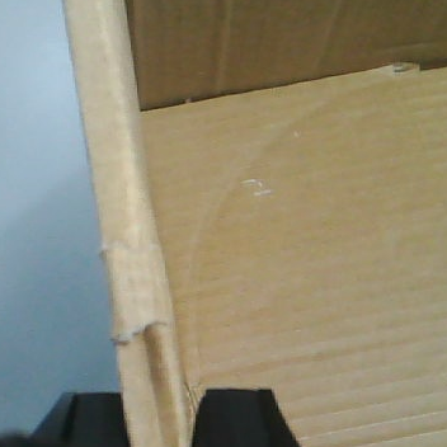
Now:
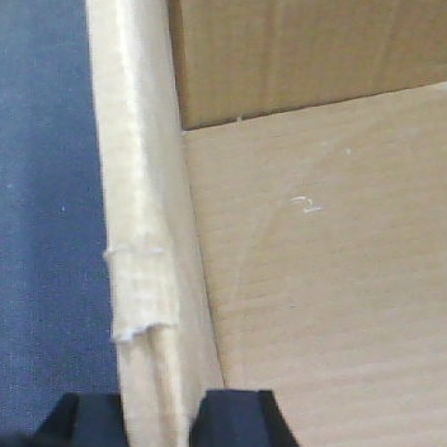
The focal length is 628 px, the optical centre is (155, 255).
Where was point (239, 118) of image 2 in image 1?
[188, 100]
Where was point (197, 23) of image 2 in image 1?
[153, 0]
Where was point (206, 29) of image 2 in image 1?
[161, 7]
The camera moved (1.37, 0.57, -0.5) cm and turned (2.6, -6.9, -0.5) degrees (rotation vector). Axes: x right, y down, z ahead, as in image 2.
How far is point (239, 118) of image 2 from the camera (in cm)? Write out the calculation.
Same point in image 1: (188, 100)
Lens distortion: small
With the camera's turn undone = (188, 100) rotated by (-2.6, 6.9, 0.5) degrees = (265, 129)
Disparity in x = 265 - 239 = 26 px
Pixels from centre = 265 - 155 = 110 px
Depth = (focal length * move right - pixels from centre * move ahead) / disparity = (628 * 1.37 - 110 * (-0.5)) / 26 = (860.36 - (-55)) / 26 = 915.36 / 26 = 35.2 cm
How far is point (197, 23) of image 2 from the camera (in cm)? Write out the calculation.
Same point in image 1: (153, 0)
Lens distortion: small
With the camera's turn undone = (153, 0) rotated by (-2.6, 6.9, 0.5) degrees = (230, 31)
Disparity in x = 230 - 197 = 33 px
Pixels from centre = 230 - 155 = 75 px
Depth = (focal length * move right - pixels from centre * move ahead) / disparity = (628 * 1.37 - 75 * (-0.5)) / 33 = (860.36 - (-37.5)) / 33 = 897.86 / 33 = 27.2 cm
